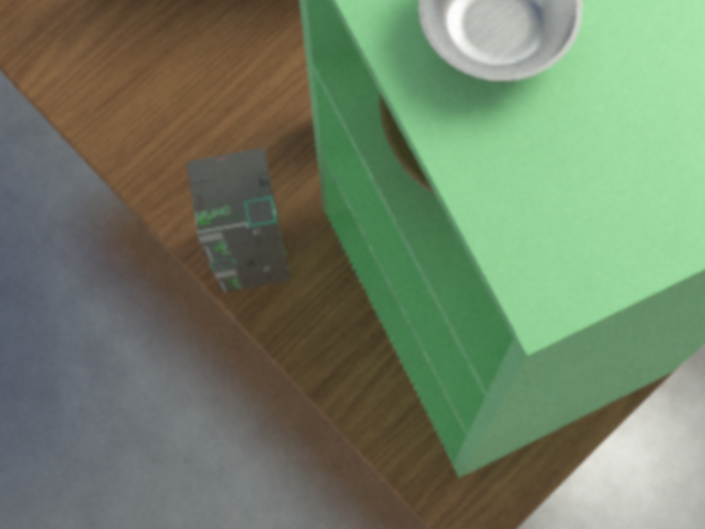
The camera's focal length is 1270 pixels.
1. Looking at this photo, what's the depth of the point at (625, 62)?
2.5 ft
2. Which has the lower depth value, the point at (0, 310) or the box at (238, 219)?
the box at (238, 219)
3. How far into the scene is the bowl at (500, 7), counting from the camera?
2.5 ft
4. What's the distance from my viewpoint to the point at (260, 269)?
4.2 ft
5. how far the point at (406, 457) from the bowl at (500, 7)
2.0 ft
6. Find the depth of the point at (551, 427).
4.0 ft
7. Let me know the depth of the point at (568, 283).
2.4 ft
